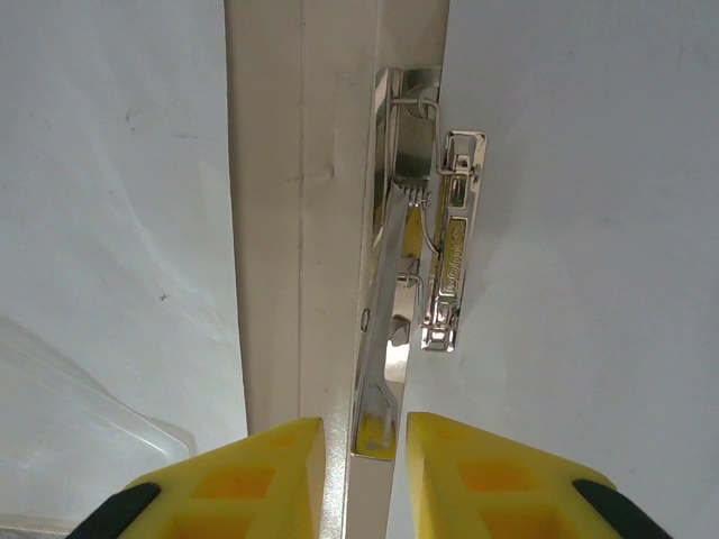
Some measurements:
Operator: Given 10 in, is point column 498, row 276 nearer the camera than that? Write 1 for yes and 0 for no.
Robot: 1
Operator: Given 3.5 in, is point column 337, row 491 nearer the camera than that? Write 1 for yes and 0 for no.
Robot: 0
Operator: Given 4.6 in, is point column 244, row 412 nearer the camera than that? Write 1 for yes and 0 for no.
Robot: 0
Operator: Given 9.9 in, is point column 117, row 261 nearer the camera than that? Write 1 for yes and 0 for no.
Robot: 1
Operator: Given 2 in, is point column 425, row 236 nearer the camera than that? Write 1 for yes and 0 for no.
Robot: 0
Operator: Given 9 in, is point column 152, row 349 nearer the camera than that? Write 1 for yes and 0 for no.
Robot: 1
